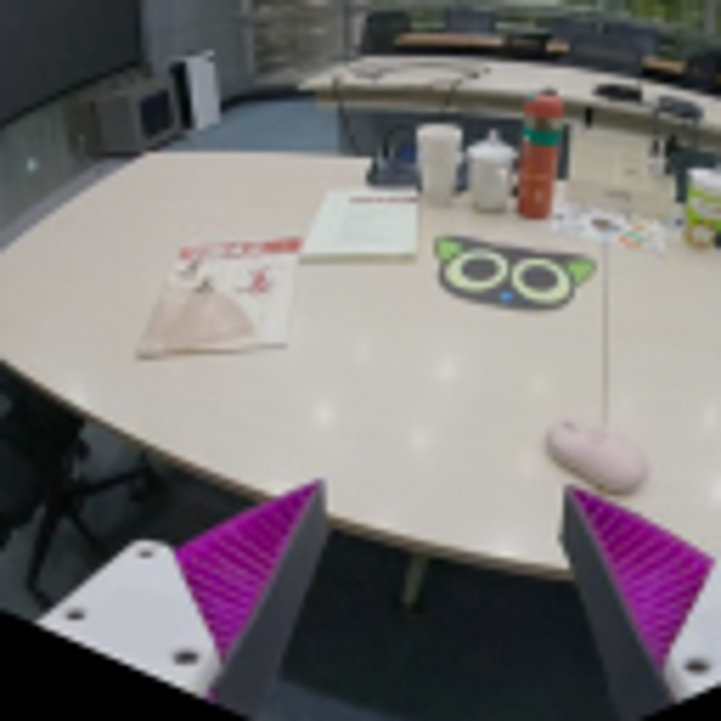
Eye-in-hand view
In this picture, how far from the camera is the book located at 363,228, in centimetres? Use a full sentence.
The book located at 363,228 appears at a camera distance of 80.1 cm.
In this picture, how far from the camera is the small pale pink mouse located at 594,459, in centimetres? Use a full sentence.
The small pale pink mouse located at 594,459 appears at a camera distance of 41.4 cm.
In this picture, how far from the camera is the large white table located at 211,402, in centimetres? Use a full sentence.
The large white table located at 211,402 appears at a camera distance of 54.5 cm.
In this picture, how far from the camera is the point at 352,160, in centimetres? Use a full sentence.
The point at 352,160 appears at a camera distance of 109.0 cm.
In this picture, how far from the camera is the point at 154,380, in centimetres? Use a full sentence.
The point at 154,380 appears at a camera distance of 57.9 cm.
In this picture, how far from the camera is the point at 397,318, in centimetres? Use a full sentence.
The point at 397,318 appears at a camera distance of 63.1 cm.
